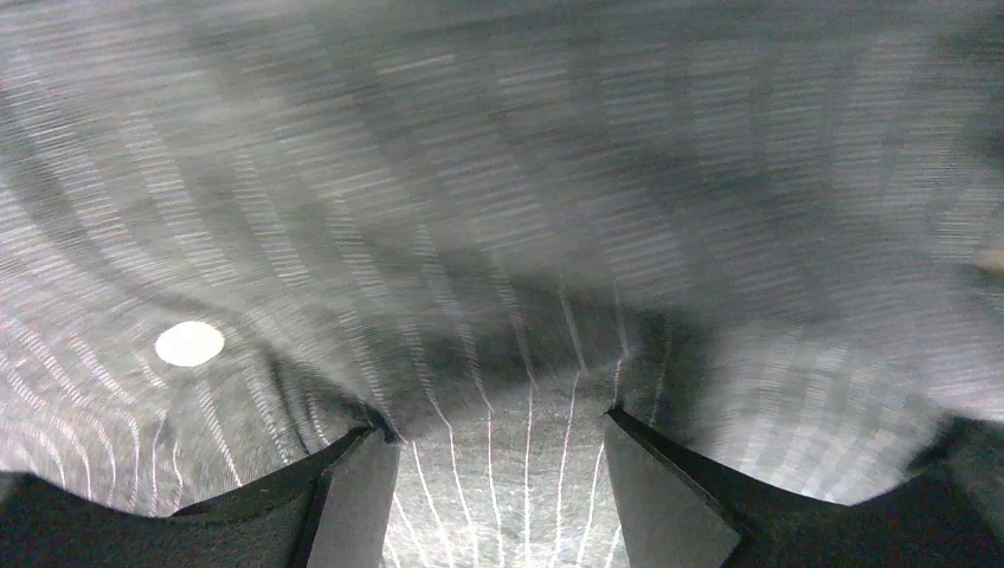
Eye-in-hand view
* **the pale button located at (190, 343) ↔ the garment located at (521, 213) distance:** 3.1 inches
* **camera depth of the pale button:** 4.4 inches
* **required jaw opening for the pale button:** 0.6 inches
